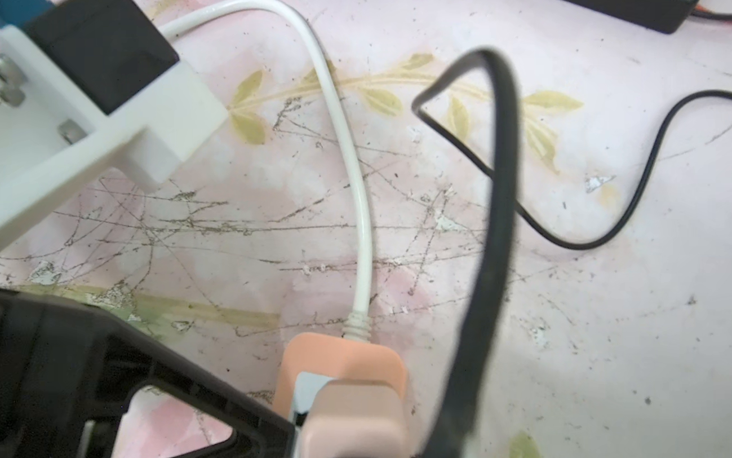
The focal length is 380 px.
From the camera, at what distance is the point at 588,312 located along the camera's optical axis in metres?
0.168

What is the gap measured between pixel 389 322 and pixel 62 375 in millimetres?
130

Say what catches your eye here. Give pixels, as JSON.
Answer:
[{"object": "black cable", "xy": [502, 210]}]

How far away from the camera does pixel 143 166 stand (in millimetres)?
109

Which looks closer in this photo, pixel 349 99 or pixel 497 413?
pixel 497 413

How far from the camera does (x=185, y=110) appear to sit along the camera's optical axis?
0.369ft

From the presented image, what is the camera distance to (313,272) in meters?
0.189

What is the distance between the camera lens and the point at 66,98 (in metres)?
0.093

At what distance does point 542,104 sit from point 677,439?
152mm

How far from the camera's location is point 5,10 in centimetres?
9.6

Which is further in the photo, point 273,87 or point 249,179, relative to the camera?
point 273,87

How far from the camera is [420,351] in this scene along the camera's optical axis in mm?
170

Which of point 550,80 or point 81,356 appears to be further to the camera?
point 550,80

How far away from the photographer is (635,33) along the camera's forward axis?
0.216 metres

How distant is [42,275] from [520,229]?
26.2cm

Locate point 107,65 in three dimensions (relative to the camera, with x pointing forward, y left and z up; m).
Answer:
(0.101, 0.069, 0.040)

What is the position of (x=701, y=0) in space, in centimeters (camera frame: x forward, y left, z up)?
(21.6, -17.5, 11.0)

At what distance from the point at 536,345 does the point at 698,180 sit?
0.105 m
